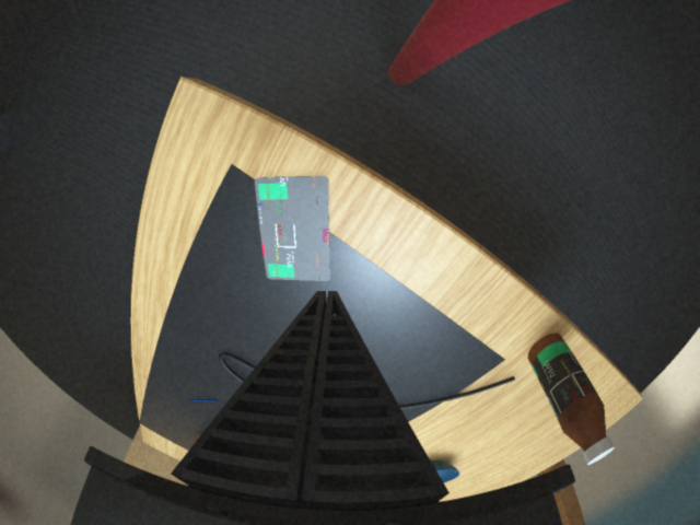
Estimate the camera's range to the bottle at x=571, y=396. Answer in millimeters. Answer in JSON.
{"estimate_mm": 192}
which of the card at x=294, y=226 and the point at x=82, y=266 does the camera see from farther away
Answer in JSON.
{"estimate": "point at x=82, y=266"}
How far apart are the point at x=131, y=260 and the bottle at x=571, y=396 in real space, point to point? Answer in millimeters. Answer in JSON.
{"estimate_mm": 1706}
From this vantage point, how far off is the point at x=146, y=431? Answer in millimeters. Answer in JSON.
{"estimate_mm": 468}
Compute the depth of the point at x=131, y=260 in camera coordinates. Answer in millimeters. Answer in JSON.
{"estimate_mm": 1191}
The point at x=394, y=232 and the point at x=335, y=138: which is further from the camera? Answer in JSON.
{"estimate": "point at x=335, y=138"}
